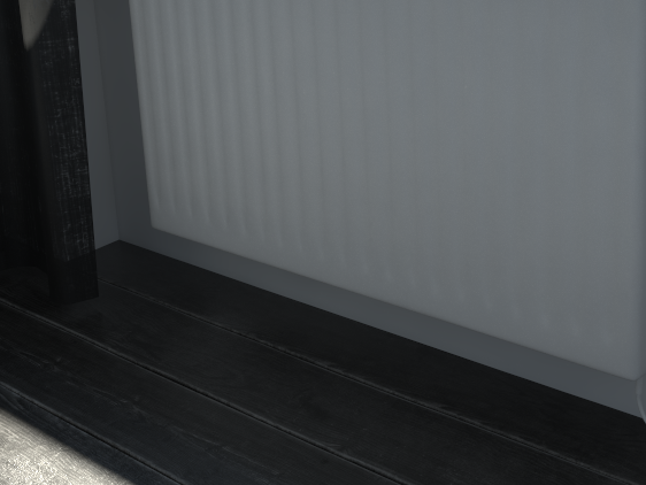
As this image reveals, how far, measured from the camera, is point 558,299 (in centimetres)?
143

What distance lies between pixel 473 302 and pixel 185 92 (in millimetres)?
647

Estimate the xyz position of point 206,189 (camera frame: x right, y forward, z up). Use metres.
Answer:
(-0.21, 1.85, 0.10)

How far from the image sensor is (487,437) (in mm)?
1495

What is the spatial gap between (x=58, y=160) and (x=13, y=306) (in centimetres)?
33

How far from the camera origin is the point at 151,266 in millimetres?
2106

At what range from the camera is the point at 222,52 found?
5.58 ft

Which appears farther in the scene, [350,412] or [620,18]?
[350,412]

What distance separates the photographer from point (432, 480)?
1.41m

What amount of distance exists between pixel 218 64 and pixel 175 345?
49cm

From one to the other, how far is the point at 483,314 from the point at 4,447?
2.37 feet

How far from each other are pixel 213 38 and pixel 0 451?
721 mm

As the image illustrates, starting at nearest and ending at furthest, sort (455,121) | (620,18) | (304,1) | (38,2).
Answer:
(620,18)
(455,121)
(304,1)
(38,2)

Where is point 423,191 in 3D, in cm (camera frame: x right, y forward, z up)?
(15, 152, 8)

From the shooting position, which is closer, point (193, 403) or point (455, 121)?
point (455, 121)

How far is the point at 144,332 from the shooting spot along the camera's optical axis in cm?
184

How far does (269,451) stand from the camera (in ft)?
4.90

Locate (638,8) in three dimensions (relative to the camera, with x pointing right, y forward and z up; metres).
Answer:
(0.38, 1.20, 0.28)

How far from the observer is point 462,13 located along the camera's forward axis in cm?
136

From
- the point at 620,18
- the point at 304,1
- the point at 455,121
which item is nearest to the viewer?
the point at 620,18

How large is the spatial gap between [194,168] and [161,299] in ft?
0.90

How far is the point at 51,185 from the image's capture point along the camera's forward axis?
183 cm
